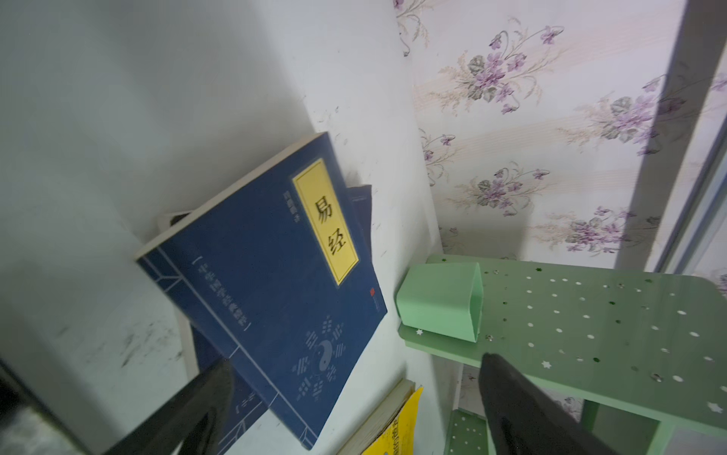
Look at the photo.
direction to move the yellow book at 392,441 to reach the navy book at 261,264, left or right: left
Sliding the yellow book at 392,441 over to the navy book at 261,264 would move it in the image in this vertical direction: up.
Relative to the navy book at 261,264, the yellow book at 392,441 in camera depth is farther.
